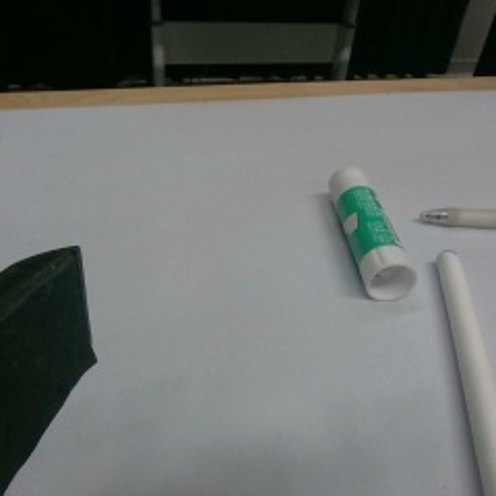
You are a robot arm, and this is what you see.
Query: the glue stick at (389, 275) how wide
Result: 2.5 cm
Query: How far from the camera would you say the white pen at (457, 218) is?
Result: 28.0 cm
